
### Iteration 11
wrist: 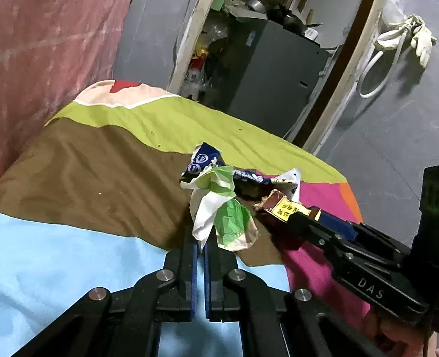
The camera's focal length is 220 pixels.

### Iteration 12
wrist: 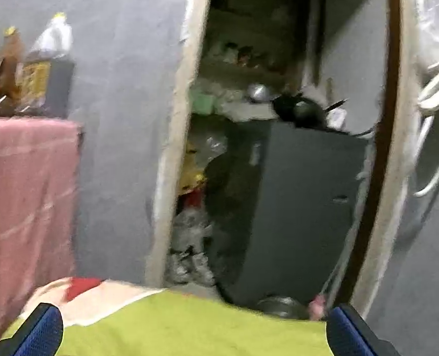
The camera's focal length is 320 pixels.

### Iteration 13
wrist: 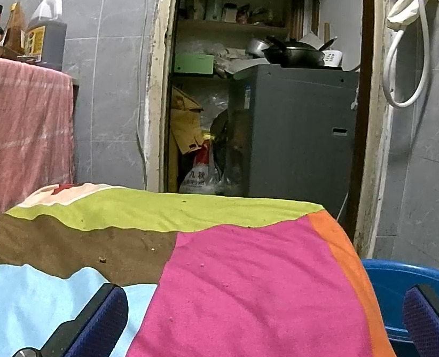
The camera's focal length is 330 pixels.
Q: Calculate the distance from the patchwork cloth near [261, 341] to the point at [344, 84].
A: Looks like 132.8cm.
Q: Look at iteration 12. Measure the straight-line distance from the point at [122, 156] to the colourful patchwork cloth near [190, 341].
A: About 51.5cm apart.
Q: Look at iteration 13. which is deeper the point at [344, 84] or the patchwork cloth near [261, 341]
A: My answer is the point at [344, 84].
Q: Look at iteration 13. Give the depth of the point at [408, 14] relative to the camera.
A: About 76.4cm.
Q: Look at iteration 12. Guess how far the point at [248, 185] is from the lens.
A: 131.1cm or so.
